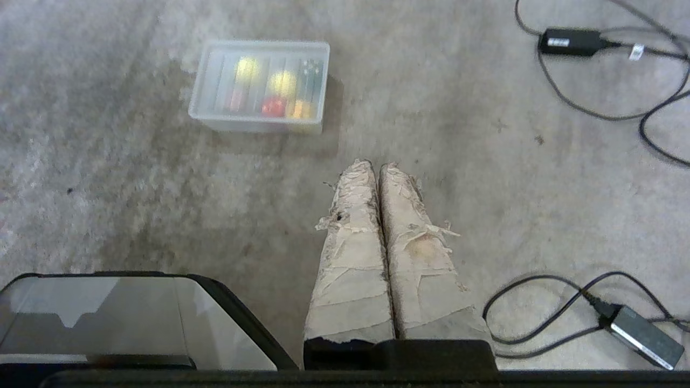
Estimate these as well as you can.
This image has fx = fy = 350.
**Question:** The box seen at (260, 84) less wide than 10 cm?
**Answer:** No.

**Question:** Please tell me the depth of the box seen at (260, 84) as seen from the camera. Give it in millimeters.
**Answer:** Approximately 718 mm.

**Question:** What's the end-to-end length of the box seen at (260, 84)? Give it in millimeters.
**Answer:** 271 mm, roughly.

